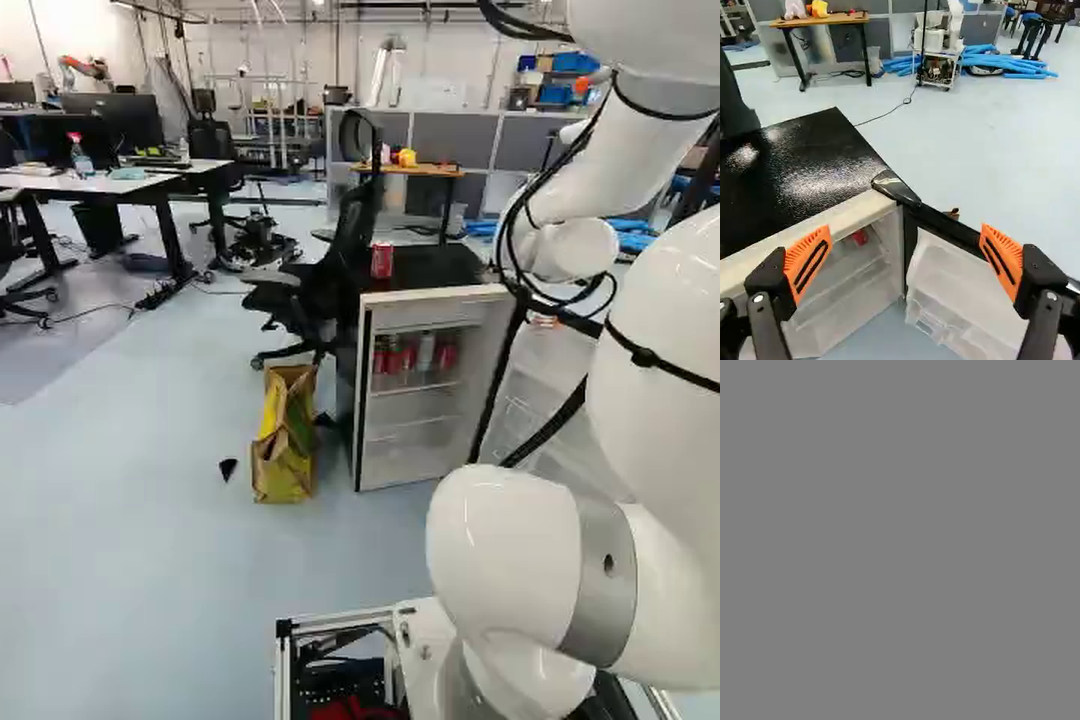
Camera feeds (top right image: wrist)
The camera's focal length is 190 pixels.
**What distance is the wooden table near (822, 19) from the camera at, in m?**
2.149 m

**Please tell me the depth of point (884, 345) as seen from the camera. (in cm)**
80.5 cm

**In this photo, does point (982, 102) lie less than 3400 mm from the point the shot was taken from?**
yes

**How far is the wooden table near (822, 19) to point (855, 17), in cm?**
36.4 cm

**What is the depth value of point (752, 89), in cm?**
273.6 cm

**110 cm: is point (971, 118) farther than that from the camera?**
yes

